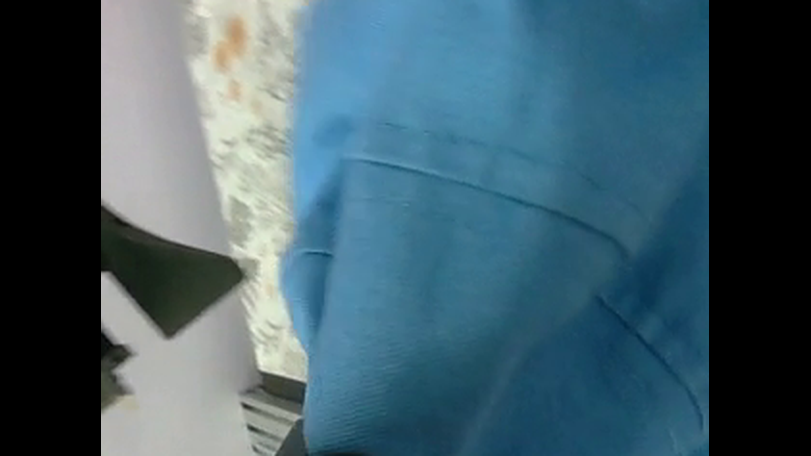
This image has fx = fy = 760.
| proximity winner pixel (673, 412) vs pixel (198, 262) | pixel (673, 412) |
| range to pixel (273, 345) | 33.0 in |
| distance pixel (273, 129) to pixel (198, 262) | 15.3 in |
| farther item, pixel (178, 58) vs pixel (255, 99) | pixel (178, 58) |
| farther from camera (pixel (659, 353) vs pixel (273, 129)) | pixel (273, 129) |
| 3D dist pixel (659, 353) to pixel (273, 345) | 27.5 in |
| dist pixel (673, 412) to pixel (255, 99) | 24.6 in |
